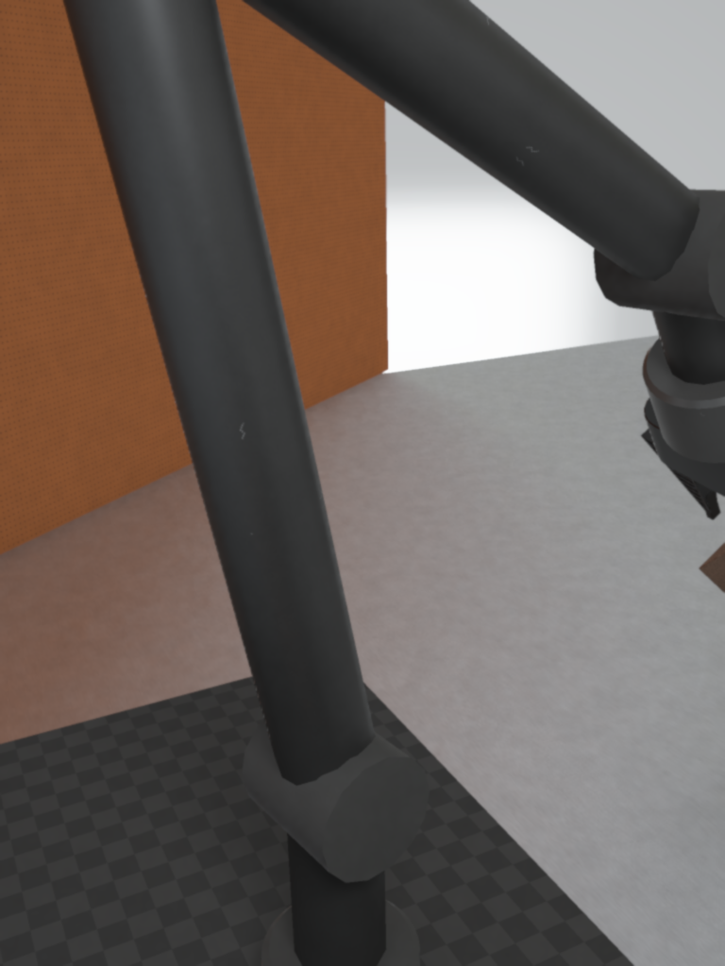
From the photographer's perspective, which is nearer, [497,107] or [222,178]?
[222,178]

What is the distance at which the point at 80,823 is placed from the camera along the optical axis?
60.6 centimetres

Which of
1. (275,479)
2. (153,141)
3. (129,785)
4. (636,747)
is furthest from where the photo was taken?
(636,747)

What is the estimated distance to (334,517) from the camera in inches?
124.66

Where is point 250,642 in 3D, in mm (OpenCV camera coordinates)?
(-45, 64, 381)

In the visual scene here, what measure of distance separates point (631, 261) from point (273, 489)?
0.681ft

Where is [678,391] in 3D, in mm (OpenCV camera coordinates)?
(167, -49, 504)

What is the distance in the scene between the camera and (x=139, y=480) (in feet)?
11.398

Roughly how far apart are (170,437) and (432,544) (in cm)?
121.2

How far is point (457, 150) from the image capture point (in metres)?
0.377

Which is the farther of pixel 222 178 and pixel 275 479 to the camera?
pixel 275 479

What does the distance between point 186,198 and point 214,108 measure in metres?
0.029

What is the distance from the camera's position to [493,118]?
1.168 feet

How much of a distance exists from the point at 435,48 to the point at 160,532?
2846mm

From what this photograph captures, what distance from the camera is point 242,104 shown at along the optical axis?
3714 mm

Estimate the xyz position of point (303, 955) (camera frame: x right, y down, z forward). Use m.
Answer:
(-0.028, 0.223, 0.450)

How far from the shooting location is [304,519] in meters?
0.356

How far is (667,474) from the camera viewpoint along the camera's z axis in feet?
11.467

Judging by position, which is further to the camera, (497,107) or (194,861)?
(194,861)

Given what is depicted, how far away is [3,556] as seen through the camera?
9.604 feet

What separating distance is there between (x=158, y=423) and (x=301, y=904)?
10.492 ft

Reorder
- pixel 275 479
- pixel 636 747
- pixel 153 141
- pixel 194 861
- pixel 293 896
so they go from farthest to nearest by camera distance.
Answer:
pixel 636 747 > pixel 194 861 > pixel 293 896 > pixel 275 479 > pixel 153 141

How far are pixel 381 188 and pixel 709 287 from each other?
463.6 centimetres
